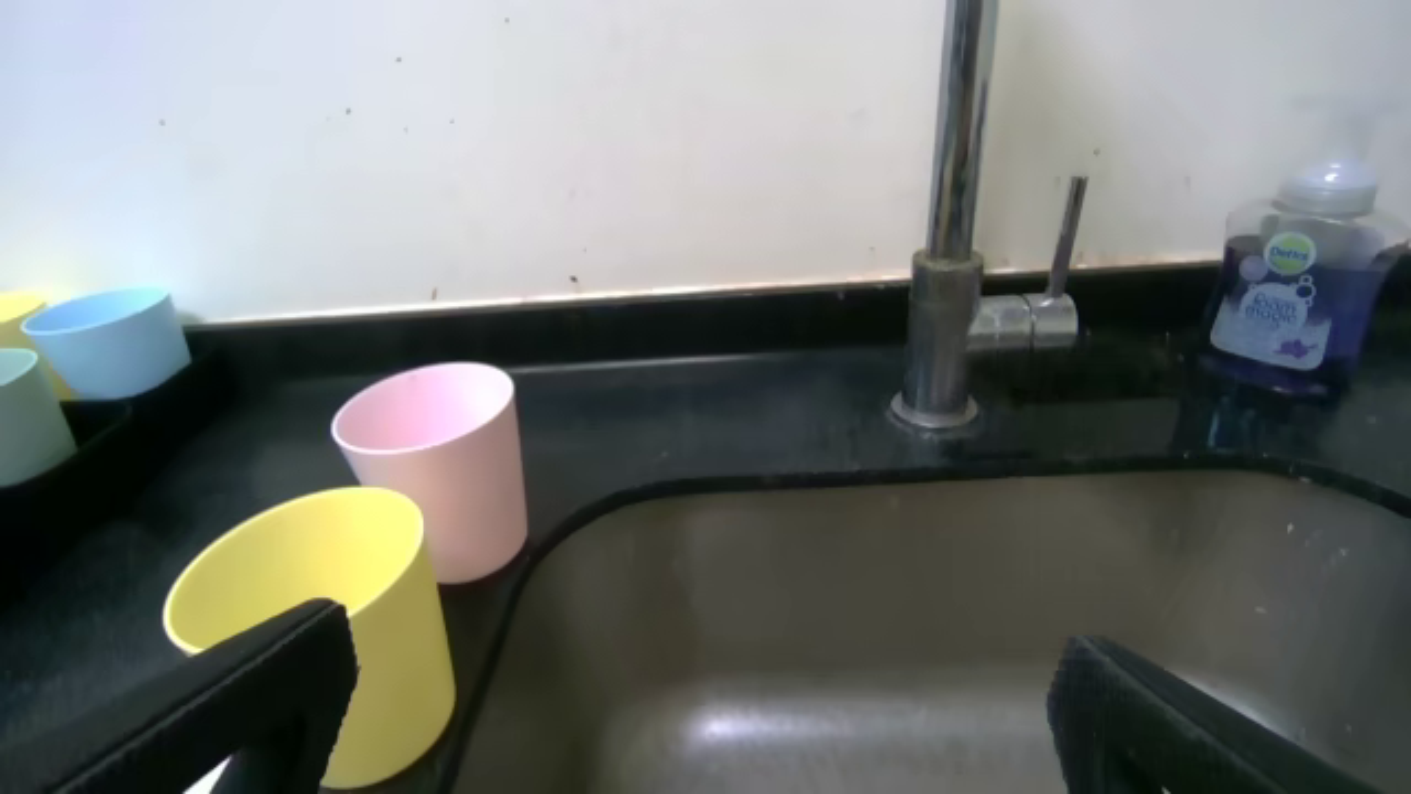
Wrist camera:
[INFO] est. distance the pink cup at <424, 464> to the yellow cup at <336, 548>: 4.6 cm
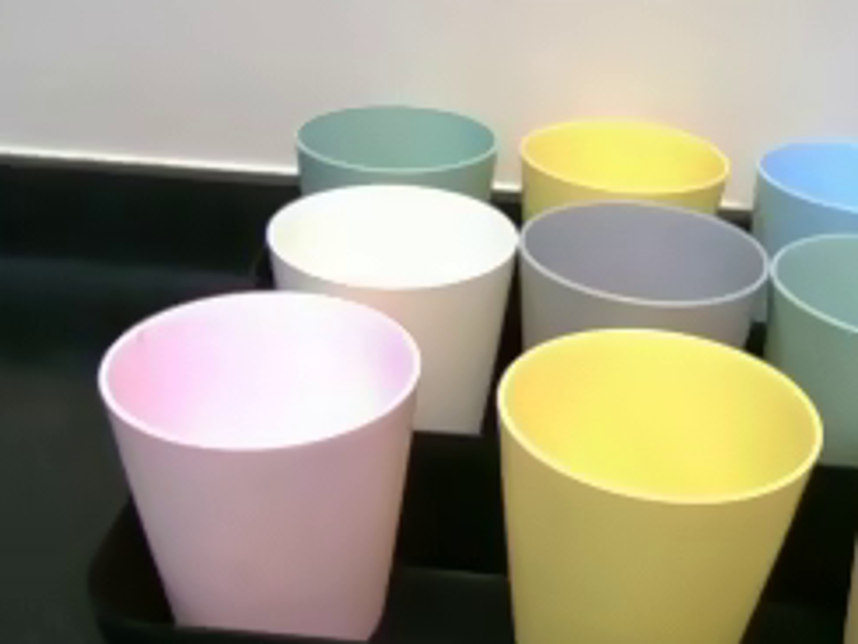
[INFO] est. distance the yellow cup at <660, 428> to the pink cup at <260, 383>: 10.4 cm
